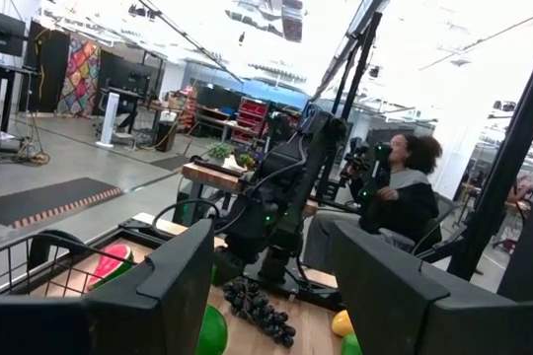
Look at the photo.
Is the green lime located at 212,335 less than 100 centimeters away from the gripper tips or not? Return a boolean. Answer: true
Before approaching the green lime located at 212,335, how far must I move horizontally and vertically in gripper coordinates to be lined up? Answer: left 6.3 centimeters, then down 31.1 centimeters
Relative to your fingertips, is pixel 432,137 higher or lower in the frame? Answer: higher
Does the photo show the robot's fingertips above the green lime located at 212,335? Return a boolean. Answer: true
